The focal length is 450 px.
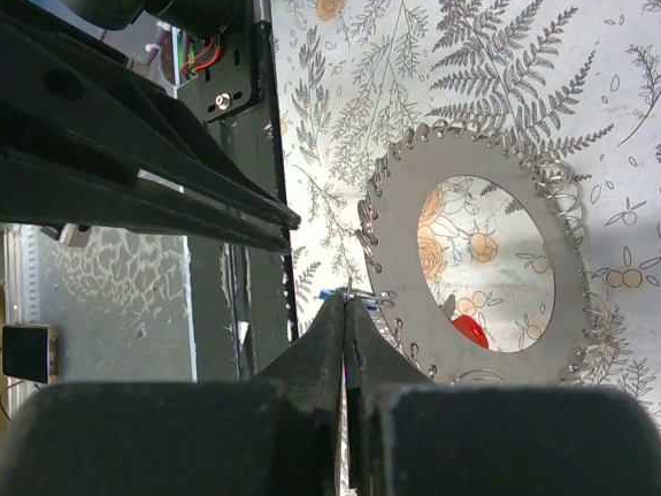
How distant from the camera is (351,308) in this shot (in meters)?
0.13

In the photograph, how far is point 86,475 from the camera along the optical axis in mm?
31

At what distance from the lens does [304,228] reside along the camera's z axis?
0.36m

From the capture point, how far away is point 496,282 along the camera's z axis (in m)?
0.27

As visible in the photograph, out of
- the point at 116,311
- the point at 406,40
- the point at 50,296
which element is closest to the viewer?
the point at 406,40

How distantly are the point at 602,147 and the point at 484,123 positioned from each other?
69 mm

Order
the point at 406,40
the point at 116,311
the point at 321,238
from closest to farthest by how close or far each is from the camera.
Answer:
the point at 406,40 → the point at 321,238 → the point at 116,311

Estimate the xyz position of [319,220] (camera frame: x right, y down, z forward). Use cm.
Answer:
(-0.9, -2.1, 35.1)

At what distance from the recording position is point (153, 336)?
472mm

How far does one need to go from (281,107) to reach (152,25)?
22.7 centimetres

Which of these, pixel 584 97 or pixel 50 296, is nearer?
pixel 584 97

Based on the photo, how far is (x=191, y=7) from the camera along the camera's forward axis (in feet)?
1.22

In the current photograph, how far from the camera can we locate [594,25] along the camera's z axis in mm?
241

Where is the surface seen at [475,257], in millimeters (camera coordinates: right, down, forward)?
(90, 6, 277)

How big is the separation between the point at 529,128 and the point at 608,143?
0.04m

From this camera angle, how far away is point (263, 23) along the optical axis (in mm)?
392

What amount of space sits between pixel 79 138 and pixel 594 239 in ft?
0.80

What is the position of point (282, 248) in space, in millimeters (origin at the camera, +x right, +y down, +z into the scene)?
(-17, 0, 163)

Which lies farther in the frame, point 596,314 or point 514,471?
point 596,314

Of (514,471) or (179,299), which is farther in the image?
(179,299)

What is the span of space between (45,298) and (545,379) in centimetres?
63.9

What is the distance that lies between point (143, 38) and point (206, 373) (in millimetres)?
367

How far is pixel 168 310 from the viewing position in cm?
45.8
